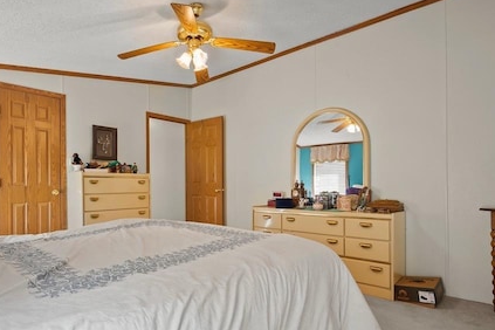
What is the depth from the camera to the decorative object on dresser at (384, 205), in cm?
300.6
